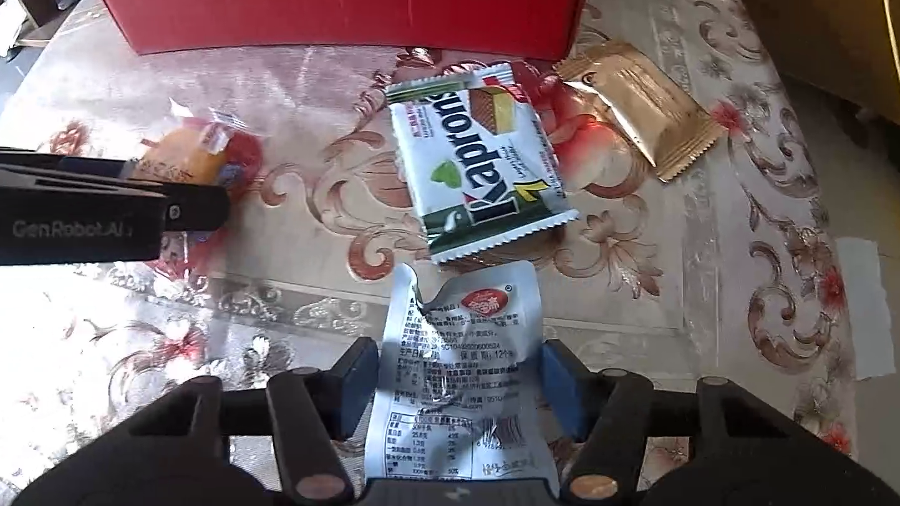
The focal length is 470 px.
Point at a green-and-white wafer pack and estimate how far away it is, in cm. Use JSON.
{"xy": [481, 160], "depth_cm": 18.0}
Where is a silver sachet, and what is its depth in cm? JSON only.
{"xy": [462, 373], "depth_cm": 13.3}
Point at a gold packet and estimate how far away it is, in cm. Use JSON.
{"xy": [637, 107], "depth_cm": 20.0}
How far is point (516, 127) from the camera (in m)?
0.186
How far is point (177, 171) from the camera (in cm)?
17.6
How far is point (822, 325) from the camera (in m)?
0.163
